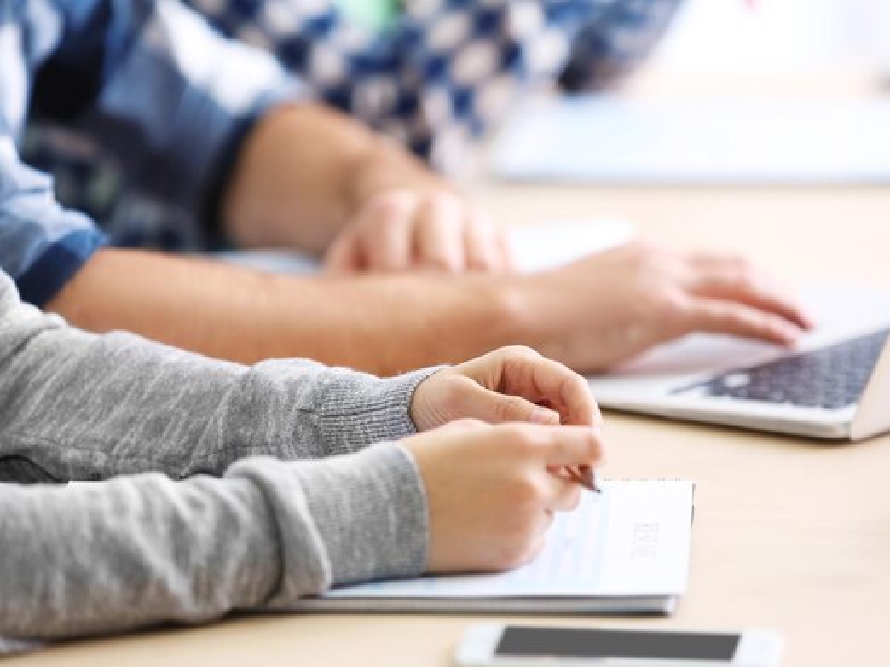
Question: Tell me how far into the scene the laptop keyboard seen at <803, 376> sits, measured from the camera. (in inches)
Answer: Roughly 66.3 in from the viewpoint.

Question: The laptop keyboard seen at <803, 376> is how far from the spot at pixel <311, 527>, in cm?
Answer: Close to 47.7 cm.

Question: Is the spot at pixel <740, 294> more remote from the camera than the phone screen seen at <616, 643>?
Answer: yes

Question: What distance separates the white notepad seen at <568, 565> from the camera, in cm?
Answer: The white notepad seen at <568, 565> sits about 132.5 cm away.

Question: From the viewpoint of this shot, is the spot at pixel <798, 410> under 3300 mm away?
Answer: yes

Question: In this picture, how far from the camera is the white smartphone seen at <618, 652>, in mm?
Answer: The camera is 1238 mm from the white smartphone seen at <618, 652>.

